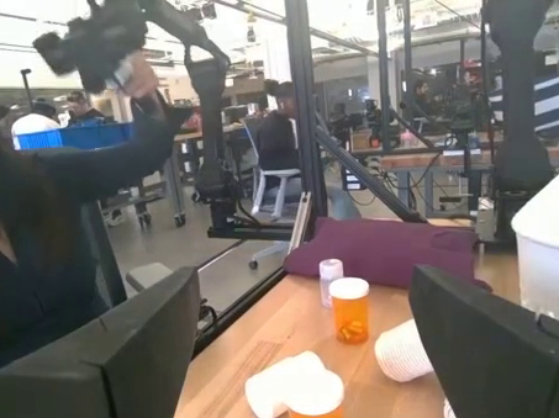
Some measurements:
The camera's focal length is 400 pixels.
**Question:** How far does the white bottle at (331, 266) lie from the point of view of this shot (centimetres)? Digits only.
**Answer:** 54.3

**Question:** Tell me how long the amber vial at (351, 287) is, end to end. I need it in centimetres. Digits only.
**Answer:** 7.6

**Question:** How much jaw opening does the amber vial at (351, 287) require (centimetres)? Digits only.
**Answer:** 3.8

**Question:** At what distance from the camera does the amber vial at (351, 287) appear (centimetres)? Digits only.
**Answer:** 46.1

